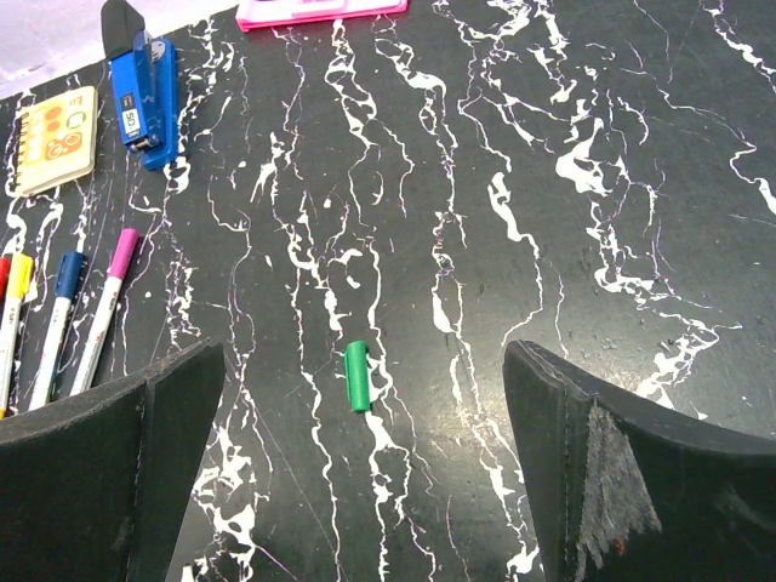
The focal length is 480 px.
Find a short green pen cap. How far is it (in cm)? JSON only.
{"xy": [357, 376], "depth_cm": 28.6}
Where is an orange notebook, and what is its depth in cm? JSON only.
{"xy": [55, 140], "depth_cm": 44.1}
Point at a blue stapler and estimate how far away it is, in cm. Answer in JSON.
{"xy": [140, 79], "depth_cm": 39.1}
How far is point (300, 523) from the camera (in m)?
0.274
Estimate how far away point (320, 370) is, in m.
0.304
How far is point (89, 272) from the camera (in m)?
0.387
